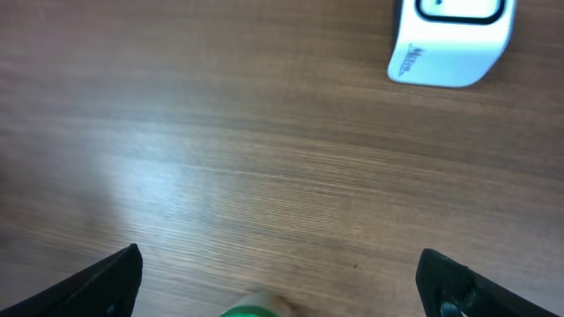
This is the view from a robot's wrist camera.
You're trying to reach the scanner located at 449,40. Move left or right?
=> right
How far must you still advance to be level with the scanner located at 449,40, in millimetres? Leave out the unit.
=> 198
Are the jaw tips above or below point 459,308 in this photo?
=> above
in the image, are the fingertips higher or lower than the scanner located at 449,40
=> lower
